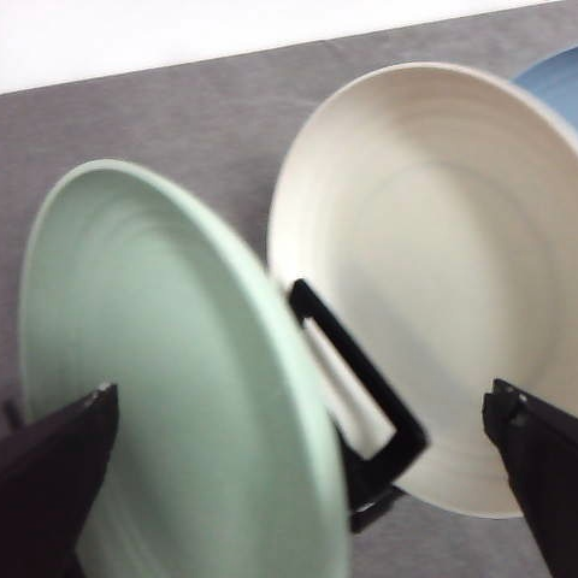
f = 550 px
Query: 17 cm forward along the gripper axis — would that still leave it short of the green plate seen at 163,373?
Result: Nope.
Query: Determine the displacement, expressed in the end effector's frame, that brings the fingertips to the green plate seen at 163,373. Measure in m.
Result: Left 0.056 m, down 0.035 m and forward 0.076 m.
